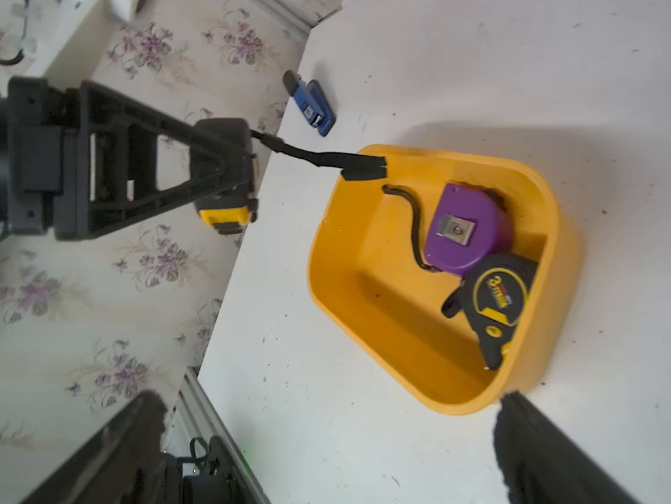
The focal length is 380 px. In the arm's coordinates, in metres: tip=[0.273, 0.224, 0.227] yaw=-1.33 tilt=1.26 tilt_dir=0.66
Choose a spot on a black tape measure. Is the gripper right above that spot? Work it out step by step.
Black tape measure: at (489, 295)
Where the gripper would land: (640, 447)
Gap right in the image: about -0.047 m
Gap up in the image: about 0.086 m
Image right, in the arm's axes = (cos(yaw), sin(yaw)) = (cos(-1.33), sin(-1.33)) = (0.238, -0.971)
Image up, in the arm's axes = (-sin(yaw), cos(yaw)) = (0.971, 0.238)
Move = gap right * image right + gap up * image up = -0.047 * (0.238, -0.971) + 0.086 * (0.971, 0.238) = (0.072, 0.066) m
New position = tip + move = (0.273, 0.224) + (0.072, 0.066) = (0.345, 0.290) m
Length of the move = sqrt(0.072^2 + 0.066^2) = 0.098 m
Lined up (within 0.02 m)? 0.098 >= 0.02, so no
